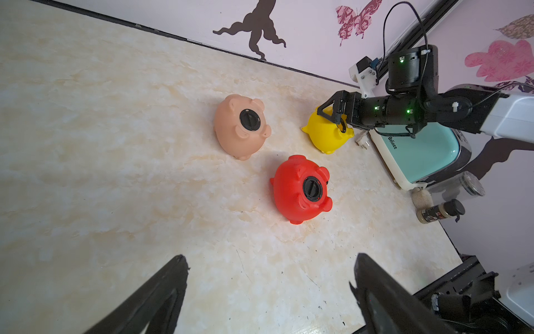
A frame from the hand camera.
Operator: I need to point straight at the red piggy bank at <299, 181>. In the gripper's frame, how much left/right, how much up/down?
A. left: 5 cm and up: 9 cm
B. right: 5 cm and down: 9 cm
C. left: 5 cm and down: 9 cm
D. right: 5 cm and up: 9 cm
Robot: B
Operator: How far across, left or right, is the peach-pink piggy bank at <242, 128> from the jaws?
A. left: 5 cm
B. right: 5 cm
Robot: A
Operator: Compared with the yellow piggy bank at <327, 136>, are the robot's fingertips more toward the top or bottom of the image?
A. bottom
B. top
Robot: A
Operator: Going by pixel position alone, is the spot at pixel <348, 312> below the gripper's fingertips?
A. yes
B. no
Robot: A
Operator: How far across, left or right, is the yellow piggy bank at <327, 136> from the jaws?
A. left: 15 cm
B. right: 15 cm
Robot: B
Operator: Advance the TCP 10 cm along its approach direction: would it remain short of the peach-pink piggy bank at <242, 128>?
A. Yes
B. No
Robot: A
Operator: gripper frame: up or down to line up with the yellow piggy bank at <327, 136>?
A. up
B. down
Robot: B
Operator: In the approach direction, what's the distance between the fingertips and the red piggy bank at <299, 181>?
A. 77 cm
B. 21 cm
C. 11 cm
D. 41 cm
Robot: B
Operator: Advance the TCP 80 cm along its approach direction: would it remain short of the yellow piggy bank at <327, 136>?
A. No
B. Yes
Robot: A
